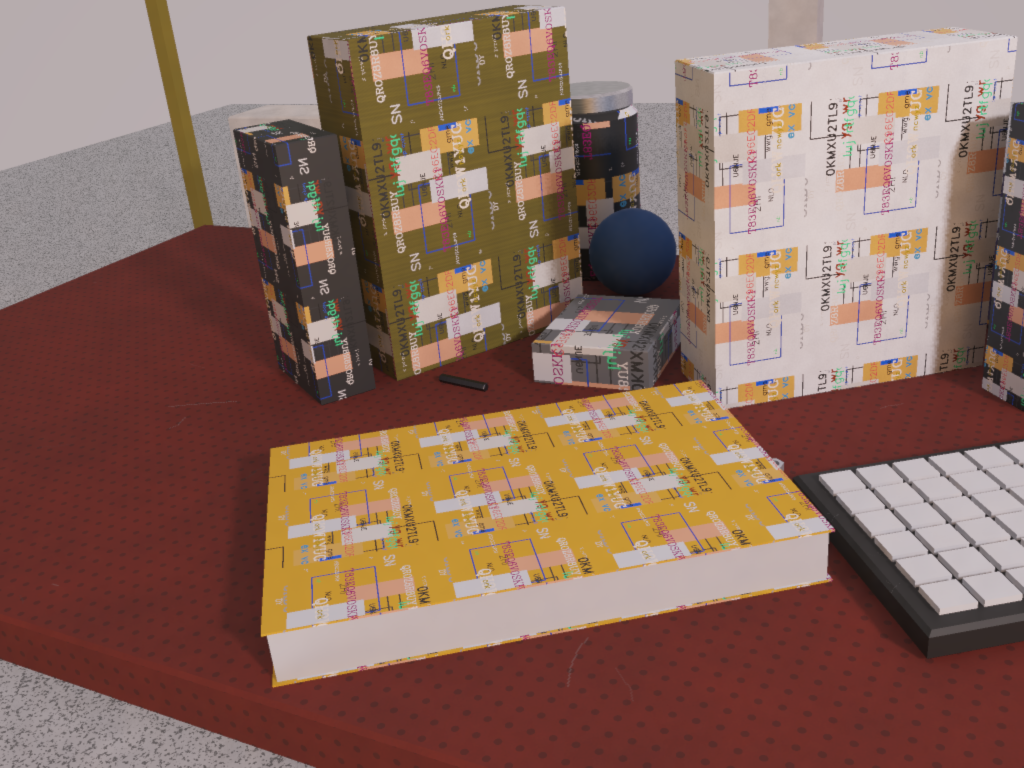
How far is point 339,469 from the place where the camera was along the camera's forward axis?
0.539 m

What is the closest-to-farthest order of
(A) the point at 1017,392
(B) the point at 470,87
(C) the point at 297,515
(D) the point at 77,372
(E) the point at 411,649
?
(E) the point at 411,649 → (C) the point at 297,515 → (A) the point at 1017,392 → (B) the point at 470,87 → (D) the point at 77,372

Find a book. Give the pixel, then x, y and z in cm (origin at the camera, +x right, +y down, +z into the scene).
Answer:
(523, 529), at (0.5, 6.6, 47.2)

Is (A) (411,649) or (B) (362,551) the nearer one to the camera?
(A) (411,649)

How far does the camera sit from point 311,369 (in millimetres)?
672

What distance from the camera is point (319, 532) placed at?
1.590ft

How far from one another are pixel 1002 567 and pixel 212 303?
25.89 inches

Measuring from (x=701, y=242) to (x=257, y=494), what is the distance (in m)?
0.287

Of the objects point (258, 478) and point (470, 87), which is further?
point (470, 87)

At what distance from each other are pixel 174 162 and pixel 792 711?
197.66 inches

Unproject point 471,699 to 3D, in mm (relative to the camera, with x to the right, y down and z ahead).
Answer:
(-16, 124, 412)

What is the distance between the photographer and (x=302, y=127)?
0.654 m

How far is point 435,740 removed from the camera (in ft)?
1.291

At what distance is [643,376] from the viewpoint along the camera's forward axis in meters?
0.649

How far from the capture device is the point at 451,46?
650 mm

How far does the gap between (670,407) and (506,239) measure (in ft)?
0.672

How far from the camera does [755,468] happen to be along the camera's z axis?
1.652ft

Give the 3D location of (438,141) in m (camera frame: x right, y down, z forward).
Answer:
(-0.047, -0.154, 0.665)
